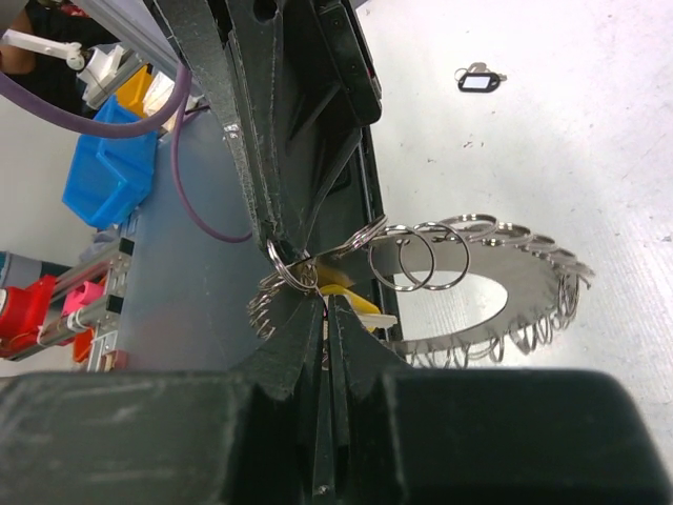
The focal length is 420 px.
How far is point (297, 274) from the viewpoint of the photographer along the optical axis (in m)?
0.15

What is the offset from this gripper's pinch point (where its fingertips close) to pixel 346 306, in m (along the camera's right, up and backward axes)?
(0.007, 0.002, 0.021)

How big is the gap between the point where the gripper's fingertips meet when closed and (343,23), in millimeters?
107

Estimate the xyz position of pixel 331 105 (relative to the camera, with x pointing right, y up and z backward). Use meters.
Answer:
(-0.001, 0.062, -0.175)

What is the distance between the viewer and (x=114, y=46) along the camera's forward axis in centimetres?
131.7

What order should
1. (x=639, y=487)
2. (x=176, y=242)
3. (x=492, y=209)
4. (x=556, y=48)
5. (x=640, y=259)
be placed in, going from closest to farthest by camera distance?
(x=639, y=487) < (x=640, y=259) < (x=492, y=209) < (x=556, y=48) < (x=176, y=242)

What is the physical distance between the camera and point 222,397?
0.04 meters

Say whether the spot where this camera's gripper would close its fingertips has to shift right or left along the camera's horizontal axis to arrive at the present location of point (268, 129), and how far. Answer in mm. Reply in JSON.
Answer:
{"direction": "left", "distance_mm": 18}

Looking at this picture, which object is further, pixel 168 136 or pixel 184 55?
pixel 168 136

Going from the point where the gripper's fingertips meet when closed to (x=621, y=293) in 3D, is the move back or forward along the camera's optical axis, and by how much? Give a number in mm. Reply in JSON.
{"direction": "forward", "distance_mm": 154}

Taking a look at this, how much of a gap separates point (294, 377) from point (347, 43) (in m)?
0.14

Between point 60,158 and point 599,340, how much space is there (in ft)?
7.33

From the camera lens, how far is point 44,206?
6.299ft

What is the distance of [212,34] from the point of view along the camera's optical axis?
138 millimetres

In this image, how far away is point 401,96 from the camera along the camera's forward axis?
52.4 cm

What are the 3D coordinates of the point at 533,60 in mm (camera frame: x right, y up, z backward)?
(207, 198, -427)

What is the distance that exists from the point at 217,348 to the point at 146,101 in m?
0.57

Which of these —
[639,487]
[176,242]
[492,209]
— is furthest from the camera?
[176,242]

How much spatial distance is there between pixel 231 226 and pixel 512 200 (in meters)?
0.40

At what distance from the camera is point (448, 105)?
0.47m

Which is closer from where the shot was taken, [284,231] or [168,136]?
[284,231]

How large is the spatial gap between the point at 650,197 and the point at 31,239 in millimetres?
2291

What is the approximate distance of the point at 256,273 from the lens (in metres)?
0.55

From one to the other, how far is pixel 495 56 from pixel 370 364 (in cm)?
47.7

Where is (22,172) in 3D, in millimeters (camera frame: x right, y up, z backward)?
(-1393, 353, -1828)

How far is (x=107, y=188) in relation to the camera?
0.88 m

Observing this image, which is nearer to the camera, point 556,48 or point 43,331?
point 556,48
